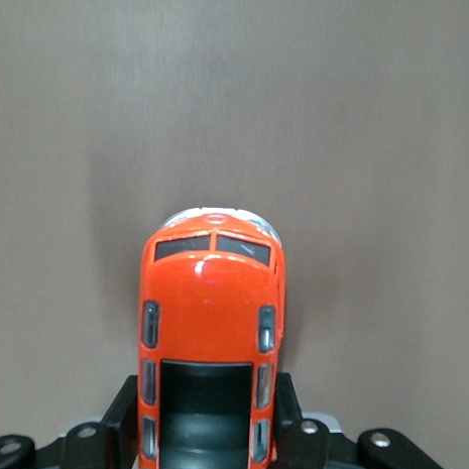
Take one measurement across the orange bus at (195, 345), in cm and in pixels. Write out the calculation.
Real size ≈ 4.2 cm
Edges: (139, 345), (279, 347)
Apparent size = sqrt((279 - 139)^2 + (347 - 345)^2) = 140 px
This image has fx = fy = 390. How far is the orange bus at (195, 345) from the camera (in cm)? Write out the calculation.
Distance from the camera = focal length * real size / apparent size = 390 * 4.2 / 140 = 11.7 cm
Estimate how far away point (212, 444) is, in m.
0.116
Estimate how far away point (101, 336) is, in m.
0.170
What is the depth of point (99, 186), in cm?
16.3
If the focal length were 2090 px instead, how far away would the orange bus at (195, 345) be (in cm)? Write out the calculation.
Distance from the camera = focal length * real size / apparent size = 2090 * 4.2 / 140 = 62.7 cm
